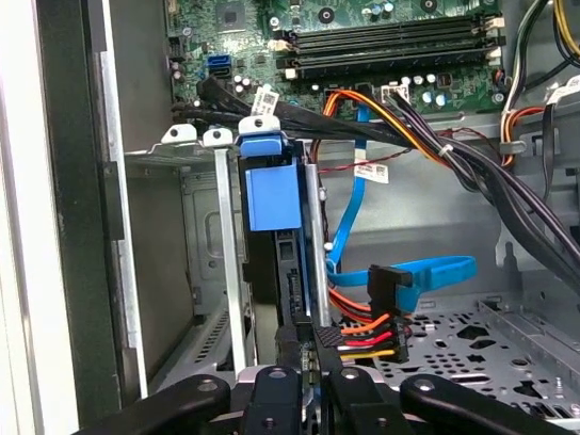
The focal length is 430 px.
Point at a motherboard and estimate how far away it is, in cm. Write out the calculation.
Pixel: (301, 11)
Edge pixels: (167, 18), (500, 18)
Apparent span = 500 - 167 = 333 px
True span ~ 23.9 cm
Depth = focal length * true span / apparent span = 430 * 23.9 / 333 = 30.9 cm
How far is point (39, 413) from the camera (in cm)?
35.4
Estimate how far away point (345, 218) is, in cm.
26.5
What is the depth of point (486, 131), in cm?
31.2
